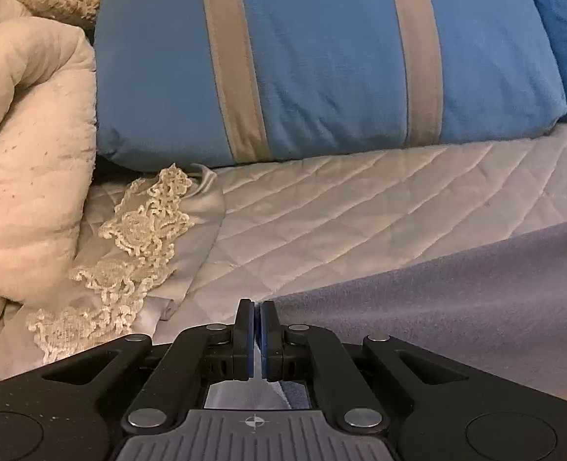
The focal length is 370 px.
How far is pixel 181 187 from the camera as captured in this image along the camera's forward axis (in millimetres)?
385

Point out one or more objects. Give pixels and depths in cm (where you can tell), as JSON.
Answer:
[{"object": "garment", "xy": [478, 302]}, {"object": "bed", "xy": [355, 209], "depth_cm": 32.0}, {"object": "lace-edged cloth", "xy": [144, 248]}]

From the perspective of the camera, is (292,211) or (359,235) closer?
(359,235)

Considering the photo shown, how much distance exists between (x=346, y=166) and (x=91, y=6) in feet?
1.440

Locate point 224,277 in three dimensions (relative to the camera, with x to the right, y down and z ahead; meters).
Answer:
(-0.045, 0.036, 0.272)

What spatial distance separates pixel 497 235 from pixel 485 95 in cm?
19.2

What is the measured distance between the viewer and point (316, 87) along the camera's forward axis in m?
0.364

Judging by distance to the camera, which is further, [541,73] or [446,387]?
[541,73]

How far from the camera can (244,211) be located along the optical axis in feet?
1.158

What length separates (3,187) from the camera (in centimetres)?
26.0

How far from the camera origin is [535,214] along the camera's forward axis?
247 millimetres

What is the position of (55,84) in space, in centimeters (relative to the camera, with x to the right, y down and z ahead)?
(-24.9, -16.2, 32.1)

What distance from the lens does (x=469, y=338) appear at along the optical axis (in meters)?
0.171

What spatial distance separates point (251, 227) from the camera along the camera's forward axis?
0.325 m

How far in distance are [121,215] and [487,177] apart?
36.5 cm

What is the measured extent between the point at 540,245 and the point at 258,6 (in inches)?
13.76

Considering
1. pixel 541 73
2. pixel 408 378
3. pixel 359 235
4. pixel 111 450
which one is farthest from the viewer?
pixel 541 73

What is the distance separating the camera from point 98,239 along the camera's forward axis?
32.0cm
